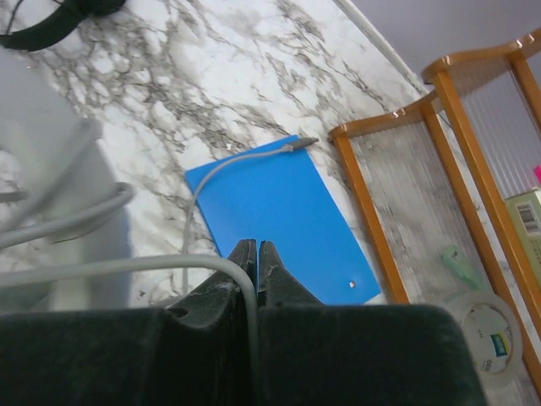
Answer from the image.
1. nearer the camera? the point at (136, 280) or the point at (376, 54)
point at (136, 280)
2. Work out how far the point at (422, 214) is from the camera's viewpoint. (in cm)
47.7
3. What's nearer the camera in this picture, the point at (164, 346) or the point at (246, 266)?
point at (164, 346)
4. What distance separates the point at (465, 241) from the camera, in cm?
48.8
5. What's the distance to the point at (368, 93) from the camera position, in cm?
50.1
